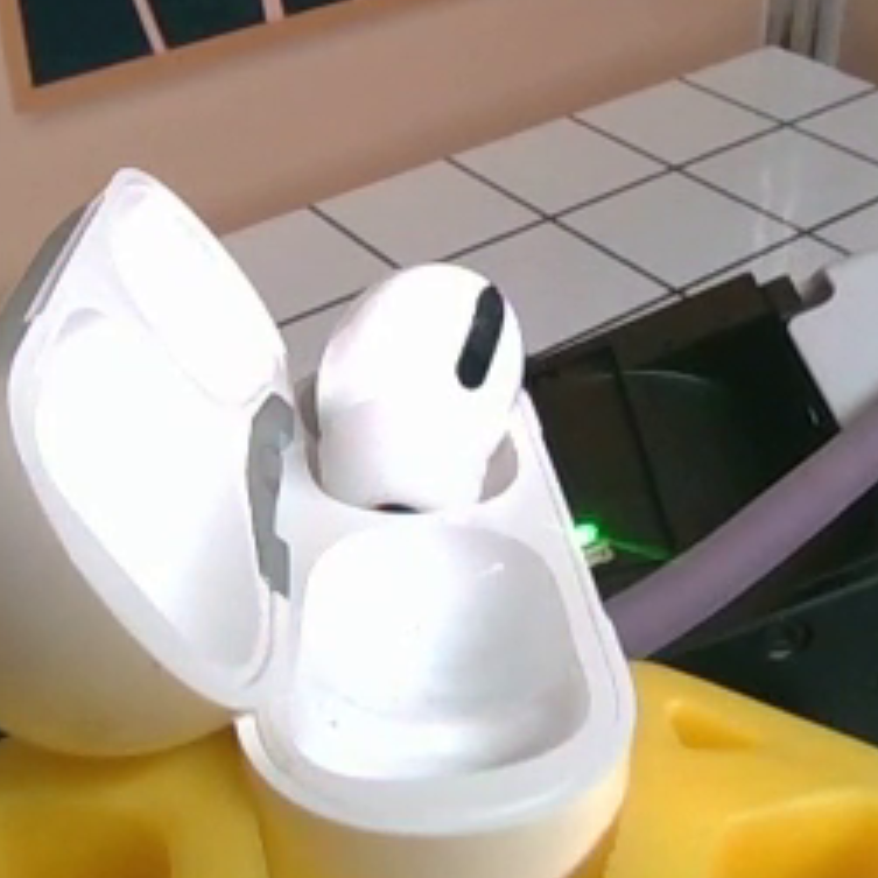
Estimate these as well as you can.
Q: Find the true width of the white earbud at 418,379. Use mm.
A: Probably around 15 millimetres.
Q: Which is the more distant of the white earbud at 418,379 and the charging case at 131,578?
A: The white earbud is deeper.
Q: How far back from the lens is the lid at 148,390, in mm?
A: I'd say 83 millimetres.
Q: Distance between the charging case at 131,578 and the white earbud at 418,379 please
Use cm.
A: Roughly 3.5 centimetres.
